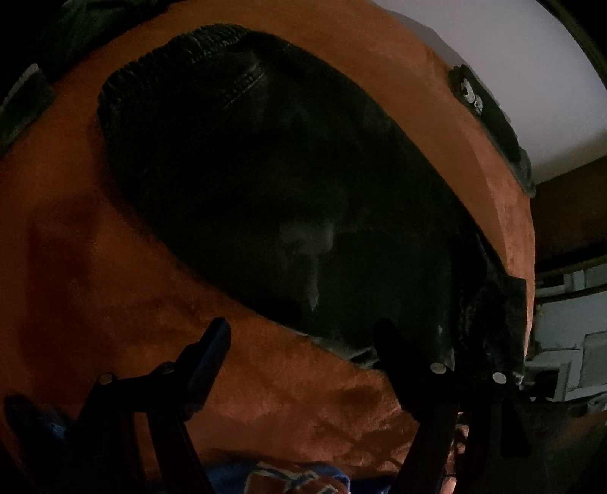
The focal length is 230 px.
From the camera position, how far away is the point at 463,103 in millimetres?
388

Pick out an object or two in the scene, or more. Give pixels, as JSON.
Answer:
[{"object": "dark garment", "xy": [266, 182]}]

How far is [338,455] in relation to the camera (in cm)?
16.0
